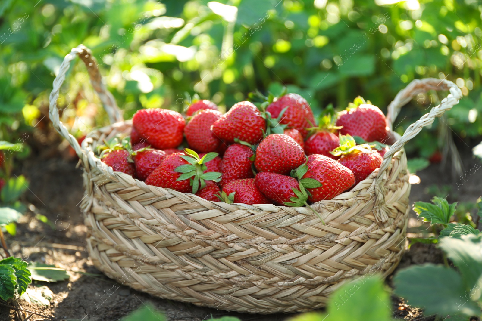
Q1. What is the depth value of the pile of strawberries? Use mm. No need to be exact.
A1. Approximately 438 mm.

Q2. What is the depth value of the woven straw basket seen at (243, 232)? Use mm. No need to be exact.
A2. Approximately 386 mm.

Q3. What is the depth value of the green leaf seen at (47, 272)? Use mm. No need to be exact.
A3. Approximately 449 mm.

